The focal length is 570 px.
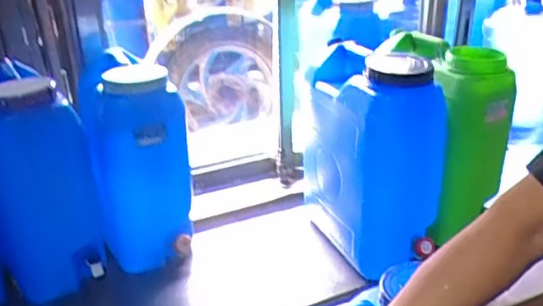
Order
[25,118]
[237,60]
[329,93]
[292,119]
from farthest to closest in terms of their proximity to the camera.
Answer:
[237,60]
[292,119]
[329,93]
[25,118]

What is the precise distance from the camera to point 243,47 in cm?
247.6

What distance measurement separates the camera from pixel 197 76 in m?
2.500

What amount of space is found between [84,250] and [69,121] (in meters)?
0.263

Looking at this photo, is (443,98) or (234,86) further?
(234,86)

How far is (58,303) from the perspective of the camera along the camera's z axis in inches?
42.67

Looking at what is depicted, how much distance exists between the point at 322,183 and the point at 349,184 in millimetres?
131

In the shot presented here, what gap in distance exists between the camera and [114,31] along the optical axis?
2372mm

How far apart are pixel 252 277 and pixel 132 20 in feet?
4.447

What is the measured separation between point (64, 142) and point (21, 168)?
87 mm

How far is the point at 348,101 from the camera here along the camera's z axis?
3.397ft

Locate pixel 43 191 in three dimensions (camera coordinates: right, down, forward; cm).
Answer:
(-42.7, 7.2, 105.8)

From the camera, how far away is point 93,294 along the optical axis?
3.652 feet

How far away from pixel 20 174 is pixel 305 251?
629 millimetres

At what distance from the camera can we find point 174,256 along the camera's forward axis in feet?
3.829

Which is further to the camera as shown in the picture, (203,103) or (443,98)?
(203,103)

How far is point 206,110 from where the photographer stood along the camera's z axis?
2.603 metres

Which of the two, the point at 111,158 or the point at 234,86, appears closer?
the point at 111,158

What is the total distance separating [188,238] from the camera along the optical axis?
117.9cm

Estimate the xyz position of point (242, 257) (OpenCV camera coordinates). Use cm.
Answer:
(-7.5, 26.8, 145.7)

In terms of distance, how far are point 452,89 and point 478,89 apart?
7.2 cm

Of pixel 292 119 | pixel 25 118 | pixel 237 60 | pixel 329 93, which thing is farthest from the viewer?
pixel 237 60

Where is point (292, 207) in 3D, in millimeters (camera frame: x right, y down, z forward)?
(52, 135, 1394)
